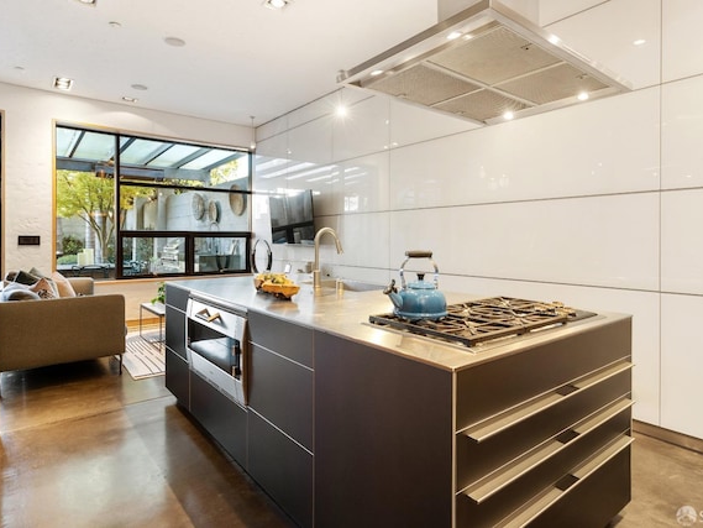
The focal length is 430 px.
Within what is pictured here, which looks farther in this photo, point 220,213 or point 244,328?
point 220,213

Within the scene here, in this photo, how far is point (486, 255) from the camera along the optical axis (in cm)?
365

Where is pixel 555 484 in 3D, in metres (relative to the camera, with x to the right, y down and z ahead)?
(0.67, 0.72, 1.40)

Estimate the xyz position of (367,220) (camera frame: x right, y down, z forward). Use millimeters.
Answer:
(188, -499, 5008)

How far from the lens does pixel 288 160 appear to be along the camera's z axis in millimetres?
6426

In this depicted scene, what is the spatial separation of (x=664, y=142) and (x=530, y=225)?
994mm

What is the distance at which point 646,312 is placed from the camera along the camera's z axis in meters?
2.69

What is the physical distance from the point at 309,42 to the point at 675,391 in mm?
4029

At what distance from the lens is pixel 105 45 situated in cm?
424

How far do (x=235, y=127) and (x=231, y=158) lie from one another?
504 millimetres

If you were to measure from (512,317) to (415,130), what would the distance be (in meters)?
3.08

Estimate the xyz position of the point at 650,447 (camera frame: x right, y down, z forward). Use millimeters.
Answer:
(1817, 1111, 2581)

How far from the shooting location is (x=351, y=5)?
3.45 m

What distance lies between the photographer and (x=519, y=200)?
3374mm

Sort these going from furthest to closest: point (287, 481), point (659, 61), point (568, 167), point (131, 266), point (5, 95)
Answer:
point (131, 266) → point (5, 95) → point (568, 167) → point (659, 61) → point (287, 481)

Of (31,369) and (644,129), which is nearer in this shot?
(644,129)

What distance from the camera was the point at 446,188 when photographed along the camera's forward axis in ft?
13.1

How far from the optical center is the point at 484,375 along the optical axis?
1166 millimetres

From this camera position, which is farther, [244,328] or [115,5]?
[115,5]

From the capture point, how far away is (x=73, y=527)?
1.91 metres

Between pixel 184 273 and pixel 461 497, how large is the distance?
6.44 metres

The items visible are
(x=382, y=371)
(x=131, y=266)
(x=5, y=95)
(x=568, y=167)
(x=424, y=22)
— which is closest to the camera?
(x=382, y=371)

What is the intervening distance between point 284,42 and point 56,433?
3652 mm
